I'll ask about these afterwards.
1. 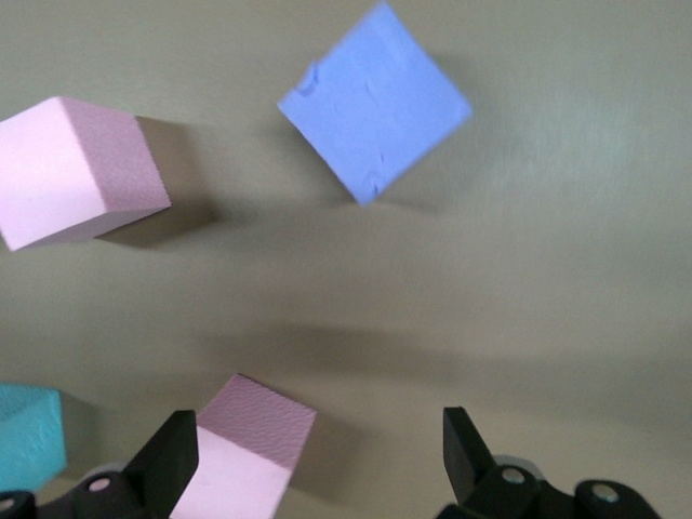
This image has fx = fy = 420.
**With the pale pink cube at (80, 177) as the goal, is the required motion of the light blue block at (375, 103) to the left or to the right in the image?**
Left

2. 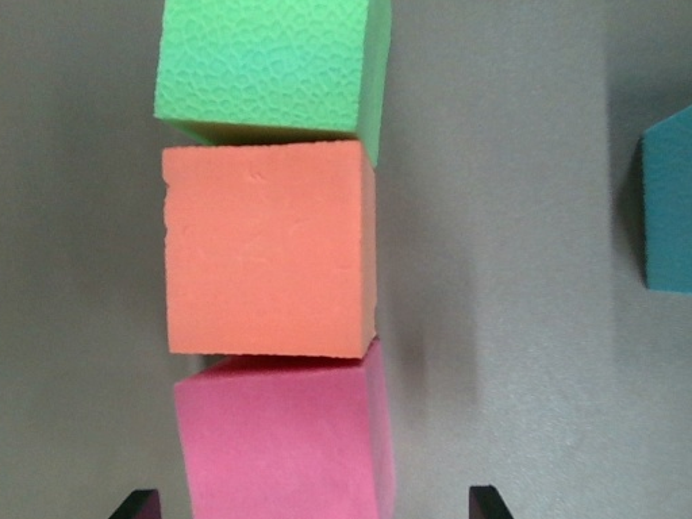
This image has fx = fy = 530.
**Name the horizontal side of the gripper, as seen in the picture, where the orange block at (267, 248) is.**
Left

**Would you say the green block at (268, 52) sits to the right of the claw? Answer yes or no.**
No

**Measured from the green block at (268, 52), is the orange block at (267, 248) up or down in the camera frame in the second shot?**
Down

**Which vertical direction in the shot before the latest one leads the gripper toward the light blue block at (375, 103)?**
Up

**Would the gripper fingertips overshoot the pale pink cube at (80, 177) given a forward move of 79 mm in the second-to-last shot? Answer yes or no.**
Yes

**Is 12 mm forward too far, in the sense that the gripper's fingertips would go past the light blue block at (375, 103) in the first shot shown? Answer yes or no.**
No

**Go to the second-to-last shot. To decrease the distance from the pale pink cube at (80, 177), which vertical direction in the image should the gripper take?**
Up

